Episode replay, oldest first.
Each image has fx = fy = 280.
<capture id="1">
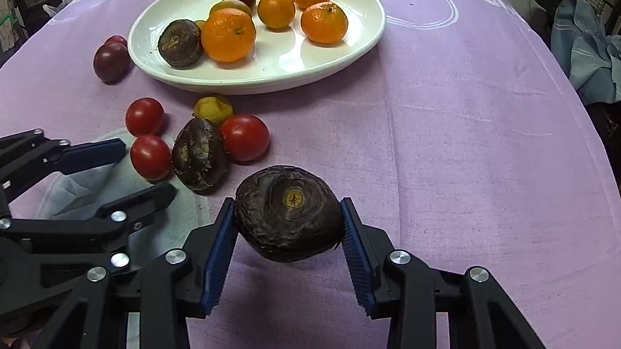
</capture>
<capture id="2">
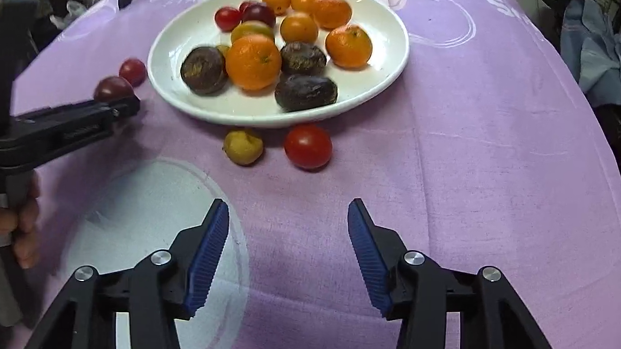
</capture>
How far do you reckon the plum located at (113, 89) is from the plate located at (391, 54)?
The Euclidean distance from the plum located at (113, 89) to the plate located at (391, 54) measures 0.253 m.

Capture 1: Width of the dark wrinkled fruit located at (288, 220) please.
The real-world width of the dark wrinkled fruit located at (288, 220) is close to 0.043 m.

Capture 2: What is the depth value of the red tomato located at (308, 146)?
The red tomato located at (308, 146) has a depth from the camera of 0.173 m.

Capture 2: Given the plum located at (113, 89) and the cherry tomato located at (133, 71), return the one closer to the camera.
Of the plum located at (113, 89) and the cherry tomato located at (133, 71), the shallower in depth is the plum.

